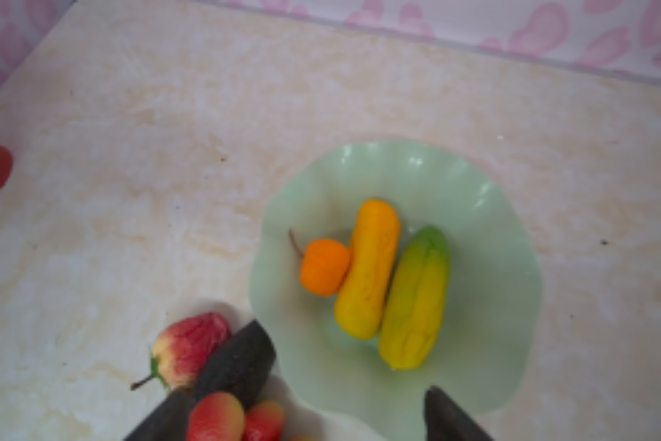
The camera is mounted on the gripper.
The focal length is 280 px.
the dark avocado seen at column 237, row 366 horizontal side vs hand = Left
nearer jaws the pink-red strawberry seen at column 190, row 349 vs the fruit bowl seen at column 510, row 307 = The pink-red strawberry
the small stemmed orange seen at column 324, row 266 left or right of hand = Right
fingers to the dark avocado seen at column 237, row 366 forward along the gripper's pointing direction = 9.3 centimeters
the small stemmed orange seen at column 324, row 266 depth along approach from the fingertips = 13.7 centimeters
